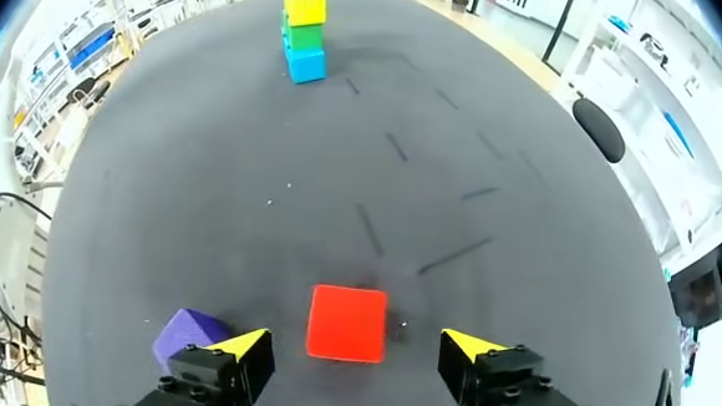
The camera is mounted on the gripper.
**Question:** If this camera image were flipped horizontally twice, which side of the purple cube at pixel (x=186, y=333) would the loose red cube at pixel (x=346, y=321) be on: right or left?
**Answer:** right

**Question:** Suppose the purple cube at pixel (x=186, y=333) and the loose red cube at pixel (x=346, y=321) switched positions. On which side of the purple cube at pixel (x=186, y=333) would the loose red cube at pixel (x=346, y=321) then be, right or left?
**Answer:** left

